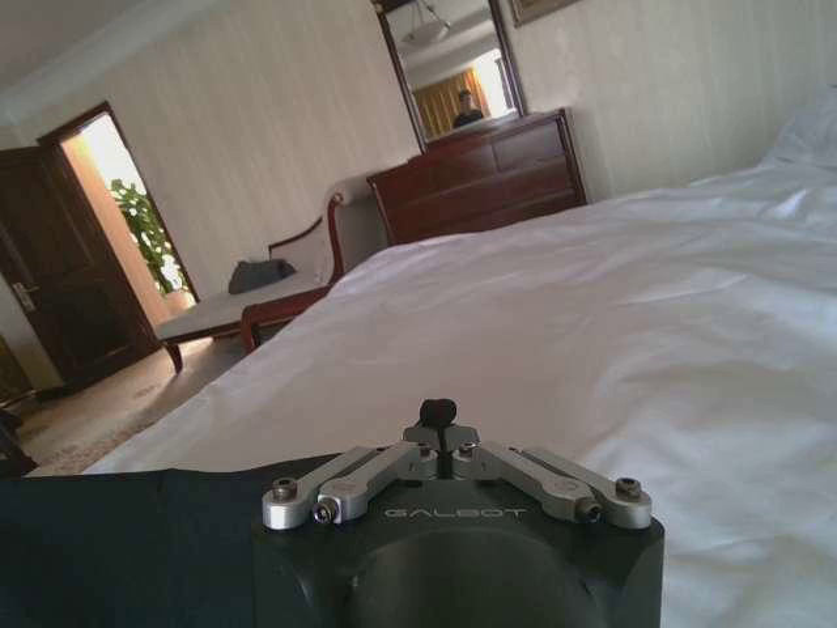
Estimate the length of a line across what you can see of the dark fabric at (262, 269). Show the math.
Actual size ≈ 43.7 cm
Endpoints: (231, 280), (286, 262)
Apparent size = √((286 − 231)² + (280 − 262)²) = 58 px
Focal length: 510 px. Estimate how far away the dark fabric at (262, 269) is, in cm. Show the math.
Distance = focal length × actual size ÷ apparent size = 510 × 43.7 ÷ 58 = 384.3 cm
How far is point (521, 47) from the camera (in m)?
2.93
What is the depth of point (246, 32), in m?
3.43
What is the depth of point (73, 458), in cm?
275.9
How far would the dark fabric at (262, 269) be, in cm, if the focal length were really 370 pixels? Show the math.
Distance = focal length × actual size ÷ apparent size = 370 × 43.7 ÷ 58 = 278.8 cm
